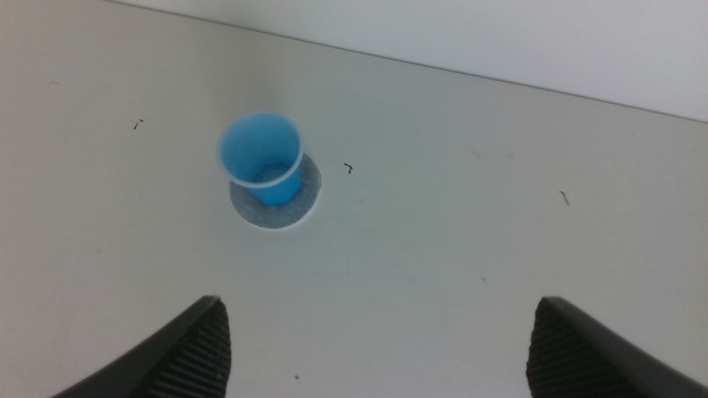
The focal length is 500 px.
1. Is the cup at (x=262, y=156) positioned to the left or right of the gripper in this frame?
left
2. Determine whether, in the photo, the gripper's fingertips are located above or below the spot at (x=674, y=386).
above
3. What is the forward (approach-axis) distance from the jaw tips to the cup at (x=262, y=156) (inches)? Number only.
14.1
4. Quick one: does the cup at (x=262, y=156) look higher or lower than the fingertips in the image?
higher
